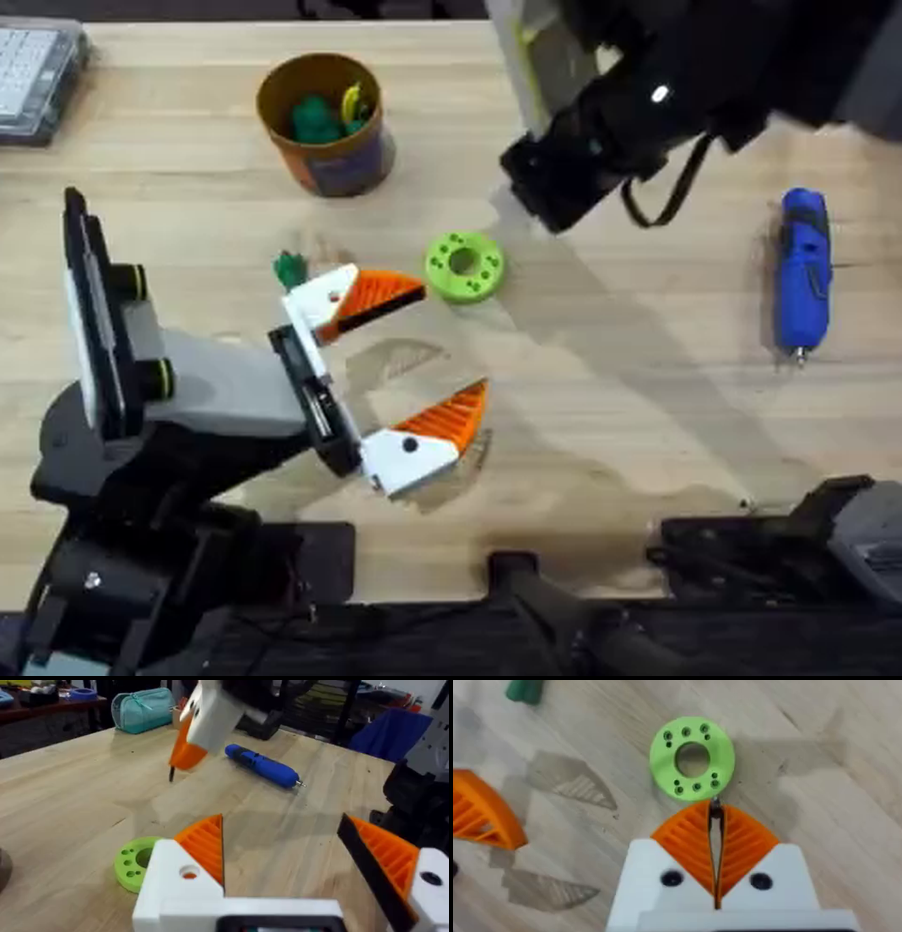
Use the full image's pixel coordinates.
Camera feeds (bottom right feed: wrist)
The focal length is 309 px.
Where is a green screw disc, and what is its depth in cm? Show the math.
Location: (692, 759)
Endpoints: (650, 759), (734, 759)
Apparent size = 734 - 650 = 84 px
True size: about 8.7 cm
Distance = focal length * true size / apparent size = 309 * 8.7 / 84 = 32.0 cm
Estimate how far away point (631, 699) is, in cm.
32.9
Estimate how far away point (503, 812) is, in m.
0.186
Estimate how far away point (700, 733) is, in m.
0.313
